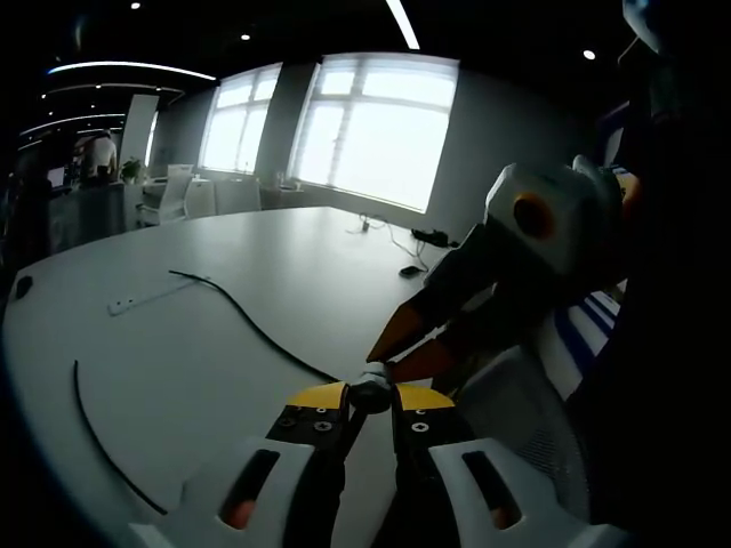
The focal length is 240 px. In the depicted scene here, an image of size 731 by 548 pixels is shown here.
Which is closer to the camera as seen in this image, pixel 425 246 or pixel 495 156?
pixel 425 246

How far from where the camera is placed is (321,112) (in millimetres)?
2515

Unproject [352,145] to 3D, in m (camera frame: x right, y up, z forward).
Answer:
(-0.202, 1.517, 2.499)

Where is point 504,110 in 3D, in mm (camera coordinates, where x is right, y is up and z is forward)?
(1329, 1648, 1689)

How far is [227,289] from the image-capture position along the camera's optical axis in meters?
0.509

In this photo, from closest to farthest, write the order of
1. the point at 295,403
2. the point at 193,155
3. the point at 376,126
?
the point at 295,403, the point at 376,126, the point at 193,155

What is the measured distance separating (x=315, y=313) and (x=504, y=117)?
2492 mm

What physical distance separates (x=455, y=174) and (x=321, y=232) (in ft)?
5.200

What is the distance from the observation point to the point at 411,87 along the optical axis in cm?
203.9

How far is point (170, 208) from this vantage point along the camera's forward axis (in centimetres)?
187.3

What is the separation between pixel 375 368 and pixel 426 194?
8.111 ft

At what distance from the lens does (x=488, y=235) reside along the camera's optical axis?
0.531ft

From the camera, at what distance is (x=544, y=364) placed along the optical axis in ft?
0.730

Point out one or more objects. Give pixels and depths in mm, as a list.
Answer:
- gland (370, 389): 108 mm

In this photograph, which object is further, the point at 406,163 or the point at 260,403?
the point at 406,163

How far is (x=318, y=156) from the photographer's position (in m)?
2.702

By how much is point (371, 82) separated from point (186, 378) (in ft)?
10.243

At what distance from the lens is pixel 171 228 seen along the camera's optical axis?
2.540 ft
